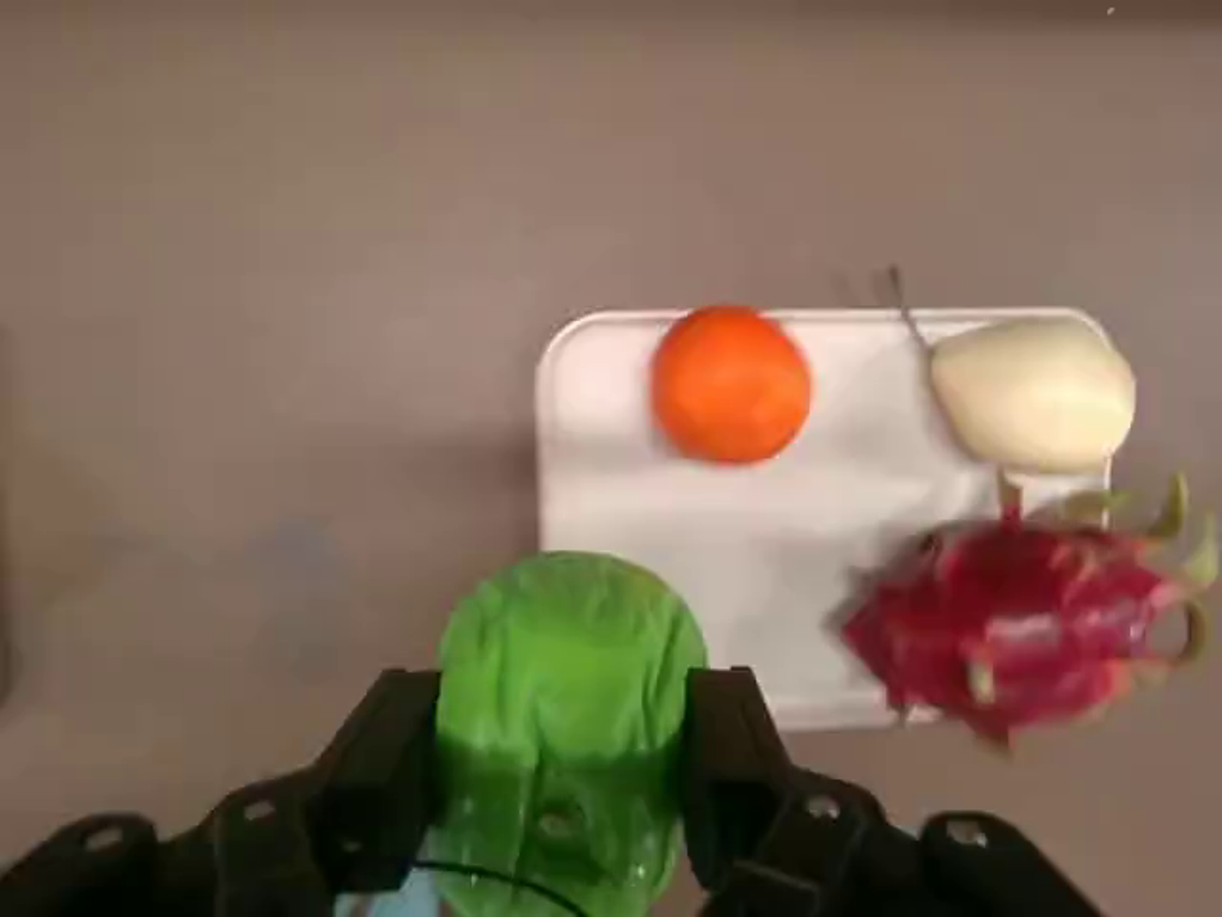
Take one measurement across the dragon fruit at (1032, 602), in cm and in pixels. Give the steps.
Physical span ~ 16.7 cm
Opposite edges: (884, 685), (1185, 518)
Span in pixels = sqrt((1185 - 884)**2 + (685 - 518)**2) = 344 px
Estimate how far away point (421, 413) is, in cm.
37.0
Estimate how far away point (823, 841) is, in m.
0.091
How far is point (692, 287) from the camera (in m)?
0.377
